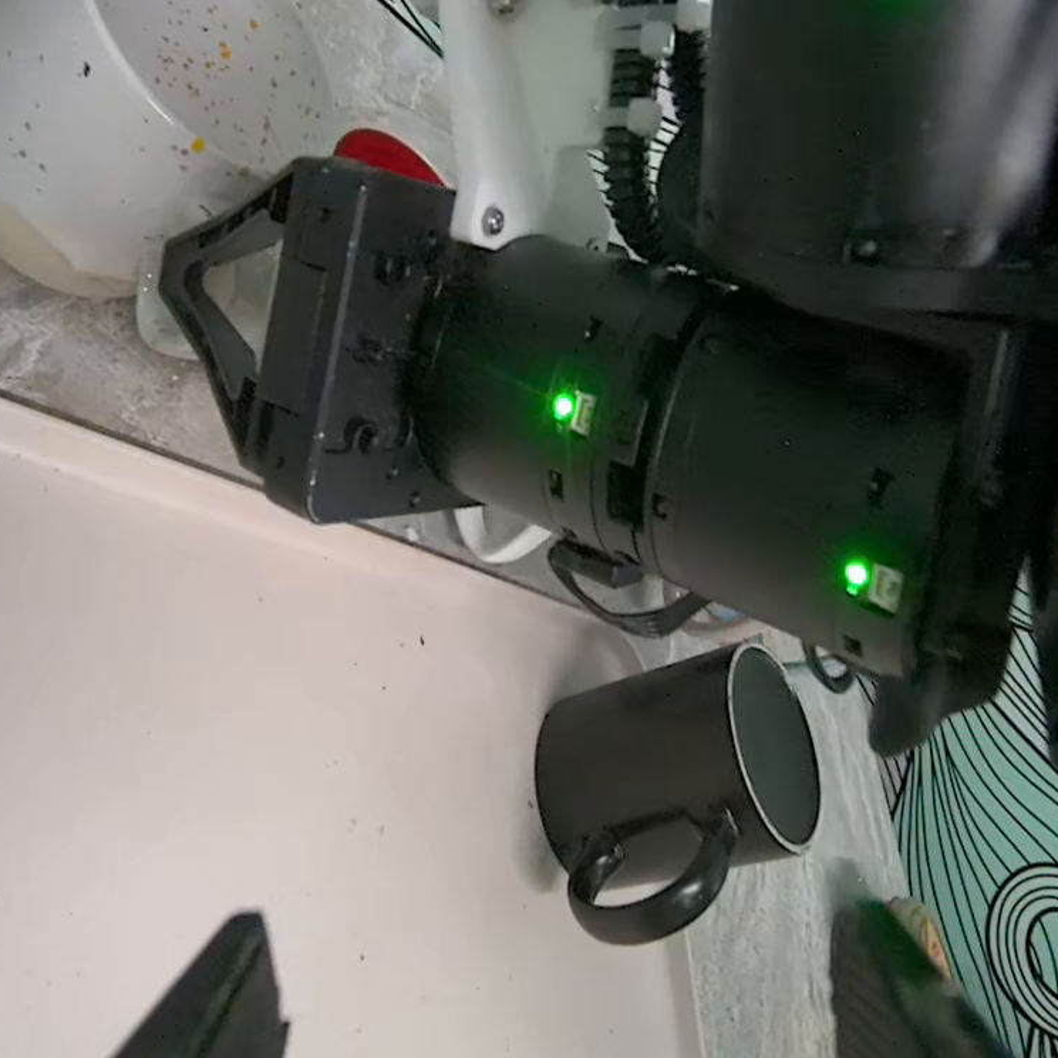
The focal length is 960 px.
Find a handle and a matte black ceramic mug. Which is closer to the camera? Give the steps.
Handle: pixel (673, 905), depth: about 34.2 cm
Matte black ceramic mug: pixel (673, 757), depth: about 37.8 cm
Compare the depths: 34.2 < 37.8
Closer: handle
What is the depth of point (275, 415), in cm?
19.0
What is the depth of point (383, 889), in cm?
32.9
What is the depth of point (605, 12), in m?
0.206
